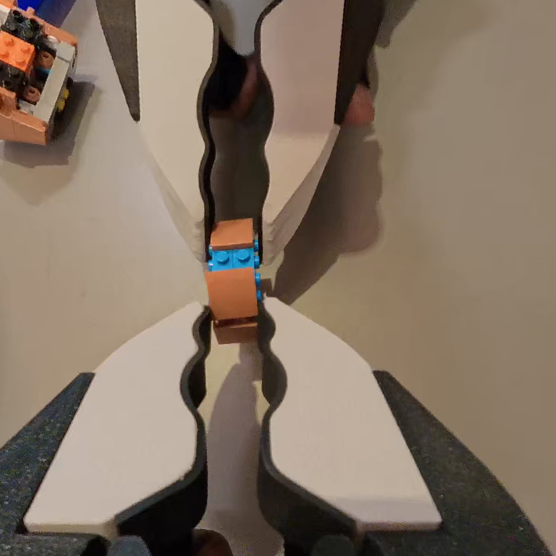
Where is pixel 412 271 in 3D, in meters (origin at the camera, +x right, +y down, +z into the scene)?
(0.060, -0.001, 0.197)

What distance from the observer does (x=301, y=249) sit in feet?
0.67

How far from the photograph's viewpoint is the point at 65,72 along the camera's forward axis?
0.759 feet

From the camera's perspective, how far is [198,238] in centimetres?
15.7

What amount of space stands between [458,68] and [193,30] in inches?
6.26

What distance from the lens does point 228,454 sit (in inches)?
6.53

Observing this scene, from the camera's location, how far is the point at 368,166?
22.1 centimetres

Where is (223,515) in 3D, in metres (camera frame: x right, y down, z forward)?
(-0.024, 0.101, 0.156)

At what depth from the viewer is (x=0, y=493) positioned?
0.190 ft

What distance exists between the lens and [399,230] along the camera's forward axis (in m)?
0.21

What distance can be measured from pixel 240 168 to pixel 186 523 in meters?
0.19

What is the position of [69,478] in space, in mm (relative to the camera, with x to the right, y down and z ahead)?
(-37, 35, 62)

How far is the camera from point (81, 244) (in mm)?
211

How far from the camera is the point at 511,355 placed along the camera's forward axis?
0.590ft
